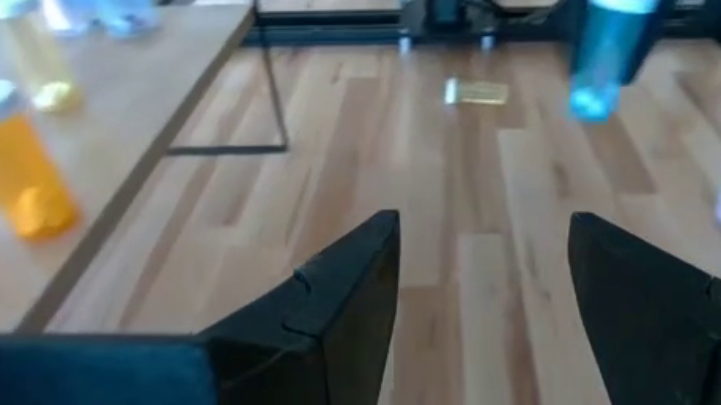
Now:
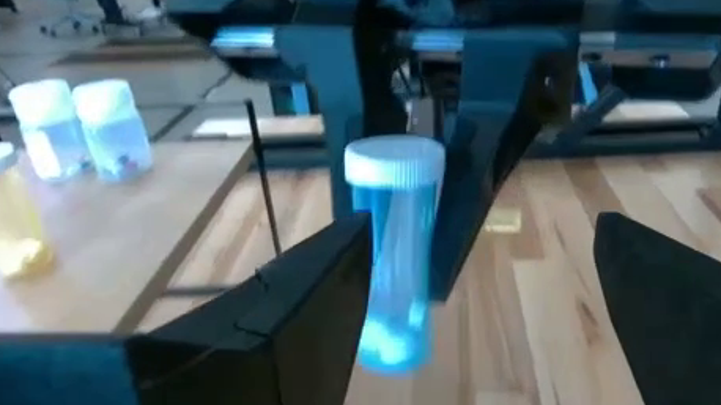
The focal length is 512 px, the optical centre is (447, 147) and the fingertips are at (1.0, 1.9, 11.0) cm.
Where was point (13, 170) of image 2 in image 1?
[35, 16]
